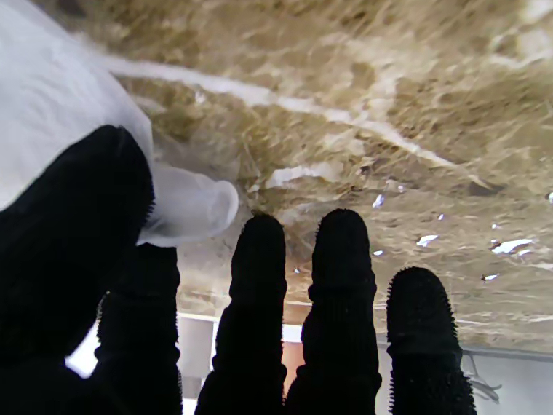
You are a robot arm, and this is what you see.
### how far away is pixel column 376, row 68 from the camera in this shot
~10.0 cm

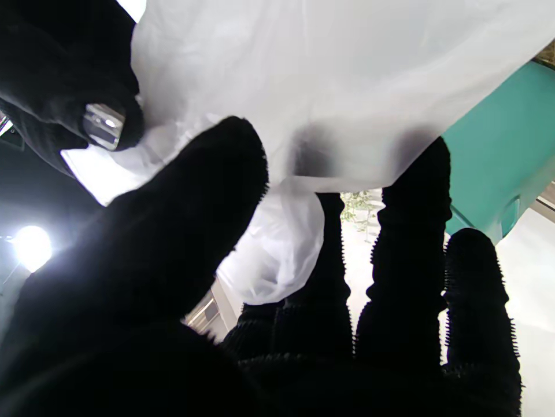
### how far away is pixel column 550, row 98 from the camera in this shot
~23.8 cm

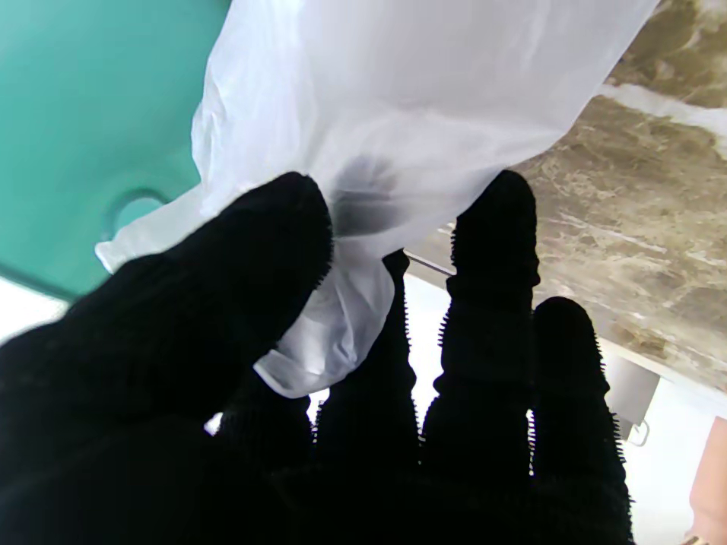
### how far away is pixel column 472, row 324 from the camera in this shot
~11.2 cm

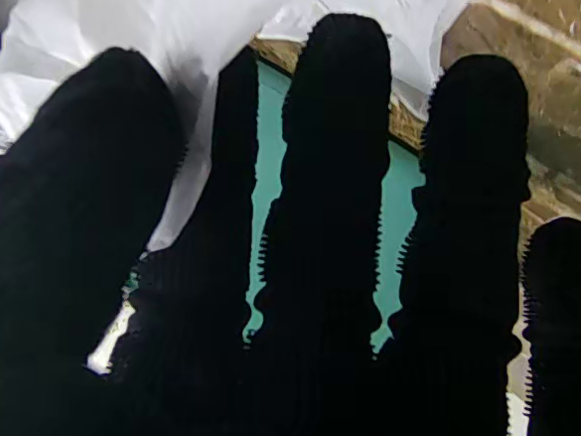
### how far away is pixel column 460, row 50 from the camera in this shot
~19.1 cm

